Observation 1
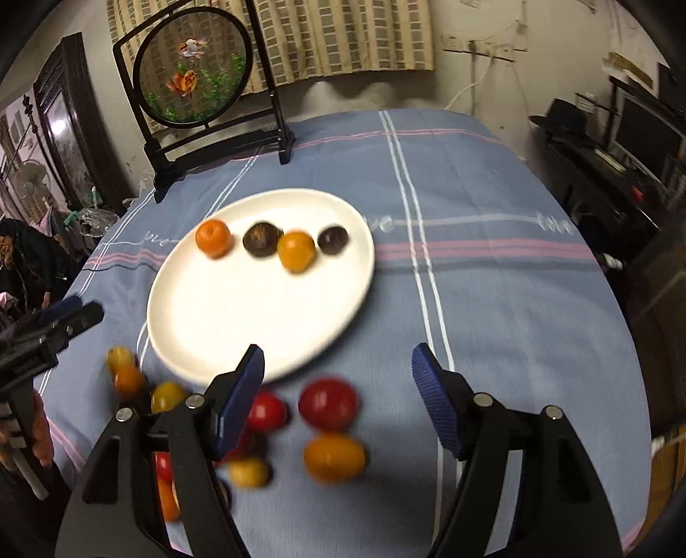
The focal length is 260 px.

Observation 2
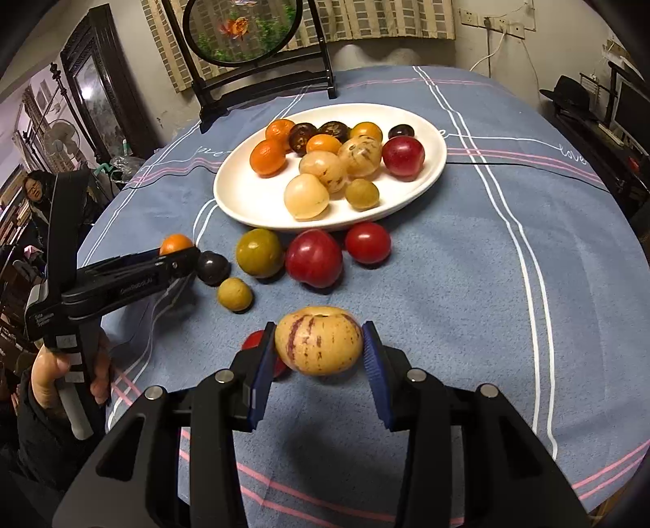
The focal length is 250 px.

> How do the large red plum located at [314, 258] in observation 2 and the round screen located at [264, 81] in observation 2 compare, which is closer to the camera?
the large red plum
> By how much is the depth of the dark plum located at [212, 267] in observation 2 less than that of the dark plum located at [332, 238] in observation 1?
0.067 m
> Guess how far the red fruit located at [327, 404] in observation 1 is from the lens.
0.153 m
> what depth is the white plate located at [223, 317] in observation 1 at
0.250 m
